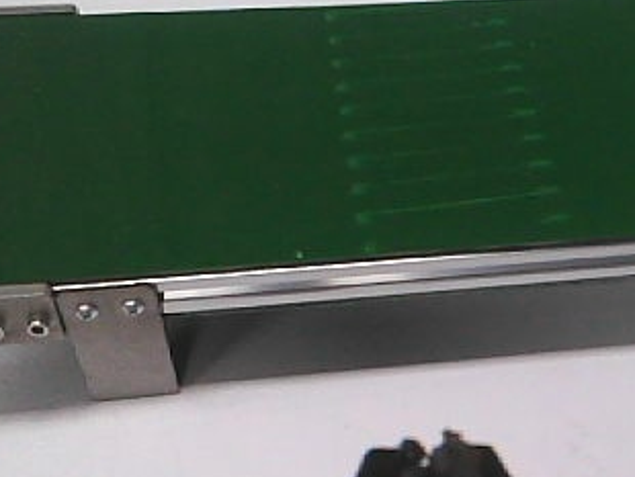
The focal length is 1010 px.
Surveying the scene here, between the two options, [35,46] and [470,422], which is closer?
[470,422]

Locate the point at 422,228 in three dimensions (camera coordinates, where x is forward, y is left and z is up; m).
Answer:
(0.377, -0.039, 0.004)

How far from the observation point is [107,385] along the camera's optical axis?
0.406 meters

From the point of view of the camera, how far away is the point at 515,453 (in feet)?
1.296

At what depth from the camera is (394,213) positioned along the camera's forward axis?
0.382 metres

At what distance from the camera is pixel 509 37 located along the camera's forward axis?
1.480 feet

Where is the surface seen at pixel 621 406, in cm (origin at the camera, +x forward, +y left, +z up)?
(40.8, -12.6, -7.0)

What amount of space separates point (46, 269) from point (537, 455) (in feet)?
0.652

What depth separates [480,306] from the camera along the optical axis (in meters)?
0.444

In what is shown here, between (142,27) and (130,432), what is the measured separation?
0.576 ft

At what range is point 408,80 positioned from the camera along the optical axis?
1.417 ft

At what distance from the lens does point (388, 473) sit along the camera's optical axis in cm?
10.1

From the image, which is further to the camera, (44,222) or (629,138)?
(629,138)

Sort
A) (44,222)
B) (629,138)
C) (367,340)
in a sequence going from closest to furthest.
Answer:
(44,222) → (629,138) → (367,340)

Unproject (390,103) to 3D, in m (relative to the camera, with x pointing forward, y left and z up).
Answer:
(0.422, -0.030, 0.056)

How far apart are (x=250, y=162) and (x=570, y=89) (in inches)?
5.55

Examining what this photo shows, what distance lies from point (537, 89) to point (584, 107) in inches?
0.87

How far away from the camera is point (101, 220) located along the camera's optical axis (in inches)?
15.05

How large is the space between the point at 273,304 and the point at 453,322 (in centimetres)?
9.8

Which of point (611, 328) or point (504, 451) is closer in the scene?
point (504, 451)

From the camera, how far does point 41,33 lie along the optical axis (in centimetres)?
45.4

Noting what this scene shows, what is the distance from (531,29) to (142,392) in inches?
9.14

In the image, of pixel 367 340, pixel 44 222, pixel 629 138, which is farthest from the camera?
pixel 367 340
